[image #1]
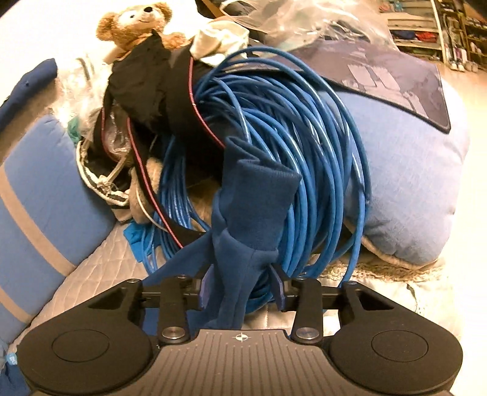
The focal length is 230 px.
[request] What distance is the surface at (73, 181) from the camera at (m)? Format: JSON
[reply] {"estimate_m": 0.368}
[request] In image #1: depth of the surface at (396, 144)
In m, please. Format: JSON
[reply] {"estimate_m": 0.139}
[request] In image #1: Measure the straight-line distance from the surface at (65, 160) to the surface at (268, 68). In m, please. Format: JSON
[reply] {"estimate_m": 0.425}
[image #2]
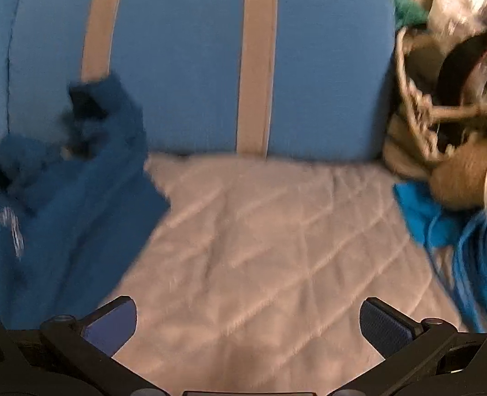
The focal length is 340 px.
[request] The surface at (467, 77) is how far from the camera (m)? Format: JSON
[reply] {"estimate_m": 0.325}
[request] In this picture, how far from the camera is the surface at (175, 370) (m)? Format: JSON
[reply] {"estimate_m": 0.182}
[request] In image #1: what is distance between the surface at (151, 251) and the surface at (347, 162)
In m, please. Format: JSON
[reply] {"estimate_m": 0.299}
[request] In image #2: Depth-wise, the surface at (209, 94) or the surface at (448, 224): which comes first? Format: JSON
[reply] {"estimate": "surface at (448, 224)"}
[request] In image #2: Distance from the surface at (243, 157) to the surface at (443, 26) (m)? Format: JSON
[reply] {"estimate_m": 0.322}
